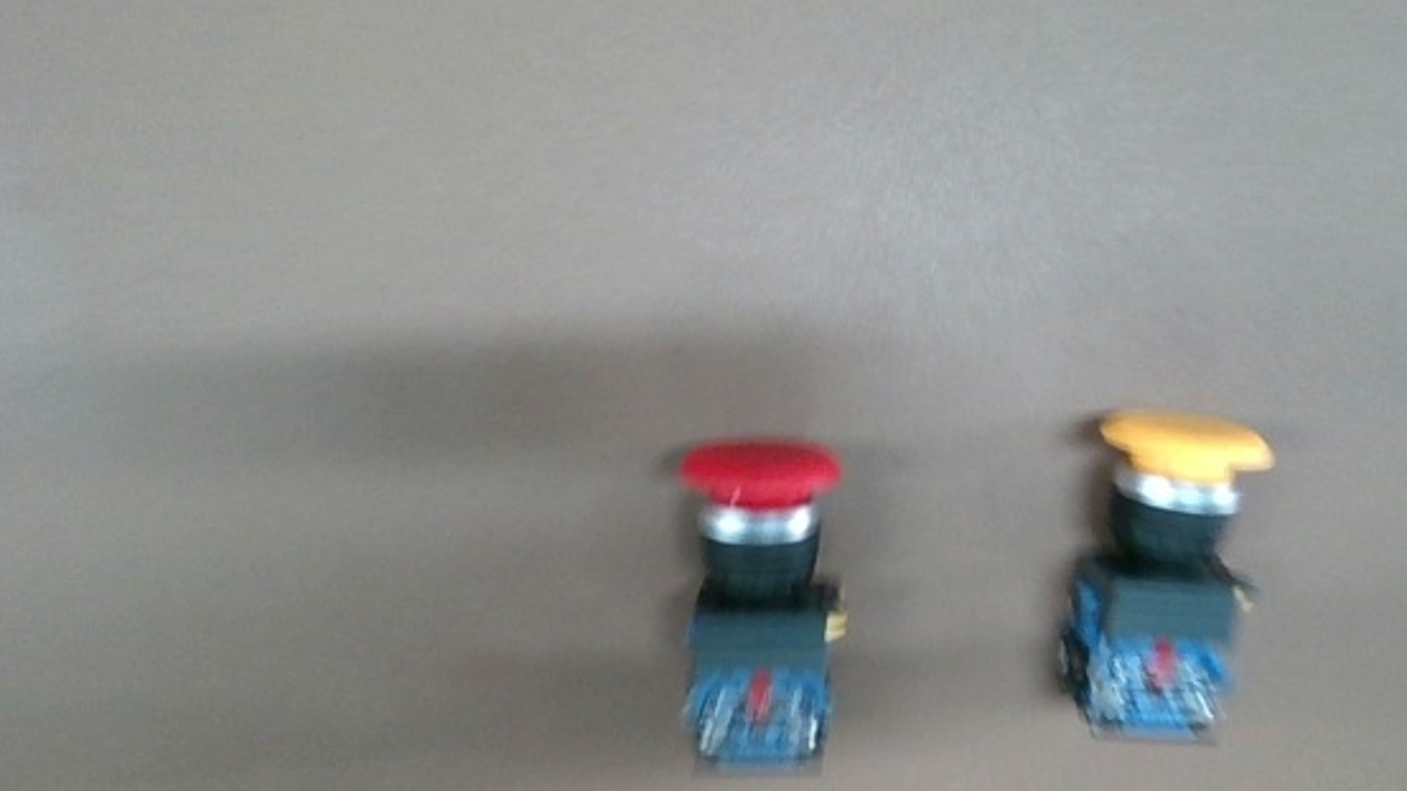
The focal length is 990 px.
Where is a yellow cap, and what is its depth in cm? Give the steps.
Position in the image: (1189, 448)
Opposite edges: (1102, 432), (1270, 462)
Size in the image = √((1270 − 1102)² + (462 − 432)²) = 171 px
Real size ≈ 3.8 cm
Depth = focal length × real size ÷ size in the image = 990 × 3.8 ÷ 171 = 22.0 cm
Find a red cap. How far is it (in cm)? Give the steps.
Position in the image: (754, 474)
Opposite edges: (683, 475), (840, 475)
Size in the image = 840 − 683 = 157 px
Real size ≈ 3.7 cm
Depth = focal length × real size ÷ size in the image = 990 × 3.7 ÷ 157 = 23.3 cm
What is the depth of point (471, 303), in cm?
24.1
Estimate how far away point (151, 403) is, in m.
0.243
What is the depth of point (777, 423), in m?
0.251
